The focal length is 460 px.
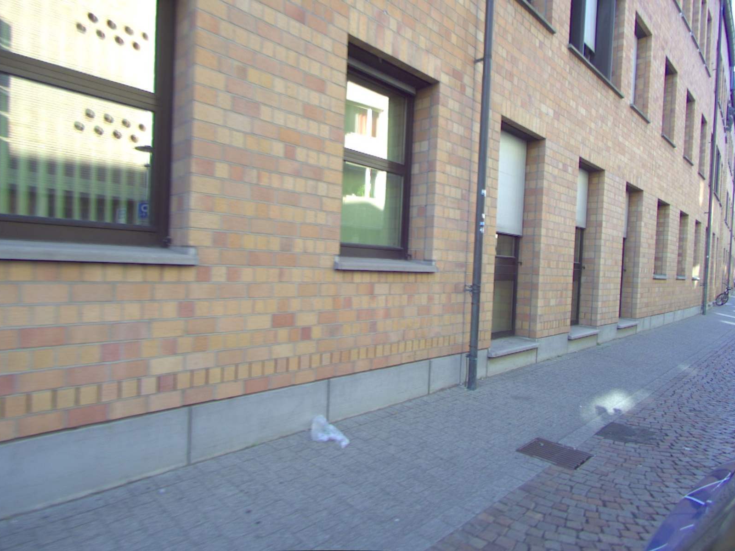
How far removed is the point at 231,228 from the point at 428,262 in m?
2.63

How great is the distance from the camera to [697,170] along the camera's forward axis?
1646 cm

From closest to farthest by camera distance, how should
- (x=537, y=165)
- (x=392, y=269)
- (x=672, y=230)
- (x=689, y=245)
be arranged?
(x=392, y=269), (x=537, y=165), (x=672, y=230), (x=689, y=245)

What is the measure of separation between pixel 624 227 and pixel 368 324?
9531mm

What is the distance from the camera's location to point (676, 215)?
14.4 metres

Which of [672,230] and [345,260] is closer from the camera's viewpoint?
[345,260]

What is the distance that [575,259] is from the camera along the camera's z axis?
28.3 ft

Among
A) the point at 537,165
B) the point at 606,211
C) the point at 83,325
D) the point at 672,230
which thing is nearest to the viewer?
the point at 83,325

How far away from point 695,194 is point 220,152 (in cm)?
1803

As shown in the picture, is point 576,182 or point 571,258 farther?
point 571,258

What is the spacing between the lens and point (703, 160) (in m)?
18.6

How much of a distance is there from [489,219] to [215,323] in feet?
13.6

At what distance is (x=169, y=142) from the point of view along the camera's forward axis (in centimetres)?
340

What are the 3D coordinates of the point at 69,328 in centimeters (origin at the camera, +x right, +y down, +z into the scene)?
(-180, 31, 263)

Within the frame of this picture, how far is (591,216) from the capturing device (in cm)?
996

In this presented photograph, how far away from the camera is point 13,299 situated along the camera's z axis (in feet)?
7.92

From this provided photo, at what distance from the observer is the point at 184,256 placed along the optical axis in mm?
3093

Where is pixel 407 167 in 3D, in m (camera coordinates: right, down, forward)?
(0.47, -1.24, 5.50)

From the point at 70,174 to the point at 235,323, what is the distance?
5.02 feet

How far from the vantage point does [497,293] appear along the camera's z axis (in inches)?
307

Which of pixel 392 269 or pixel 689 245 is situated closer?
pixel 392 269

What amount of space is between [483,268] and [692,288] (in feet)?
47.5

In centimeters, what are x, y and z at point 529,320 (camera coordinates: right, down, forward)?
(266, 71, 778)
